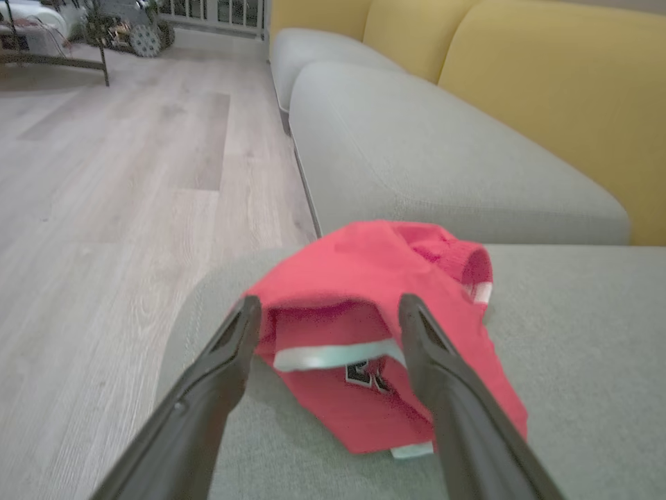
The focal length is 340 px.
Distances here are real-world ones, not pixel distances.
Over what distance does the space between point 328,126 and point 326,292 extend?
2.672 ft

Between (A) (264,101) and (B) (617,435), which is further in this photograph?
(A) (264,101)

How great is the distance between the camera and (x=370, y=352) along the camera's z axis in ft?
0.585

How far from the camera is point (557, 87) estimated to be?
3.031 ft

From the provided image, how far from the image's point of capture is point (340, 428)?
0.679 feet

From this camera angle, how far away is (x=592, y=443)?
24.6 centimetres

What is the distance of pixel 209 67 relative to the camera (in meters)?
2.607

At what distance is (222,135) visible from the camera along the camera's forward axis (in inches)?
61.74

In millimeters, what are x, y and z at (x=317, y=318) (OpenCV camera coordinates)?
(-8, 38, 191)

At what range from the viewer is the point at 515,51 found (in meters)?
1.092

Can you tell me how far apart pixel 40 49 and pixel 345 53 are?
198.5cm

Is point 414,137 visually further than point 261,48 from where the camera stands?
No

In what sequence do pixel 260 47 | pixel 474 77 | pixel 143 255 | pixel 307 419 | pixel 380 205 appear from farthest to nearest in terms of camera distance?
pixel 260 47
pixel 474 77
pixel 143 255
pixel 380 205
pixel 307 419

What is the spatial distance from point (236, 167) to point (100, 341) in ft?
2.766

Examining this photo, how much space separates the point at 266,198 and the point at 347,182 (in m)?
0.555

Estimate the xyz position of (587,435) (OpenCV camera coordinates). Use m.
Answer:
(0.185, 0.134, 0.251)

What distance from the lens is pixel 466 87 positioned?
4.489ft
